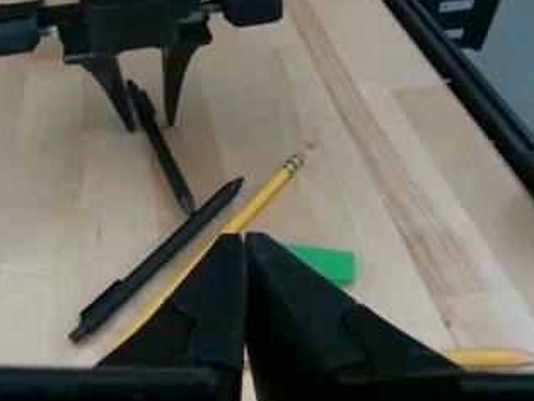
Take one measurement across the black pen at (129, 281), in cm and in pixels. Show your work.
Real span ≈ 14.2 cm
Endpoints: (70, 338), (240, 177)
Span in pixels = √((240 - 70)² + (338 - 177)²) = 234 px
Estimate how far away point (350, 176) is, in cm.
36.3
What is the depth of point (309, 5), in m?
0.528
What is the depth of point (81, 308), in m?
0.302
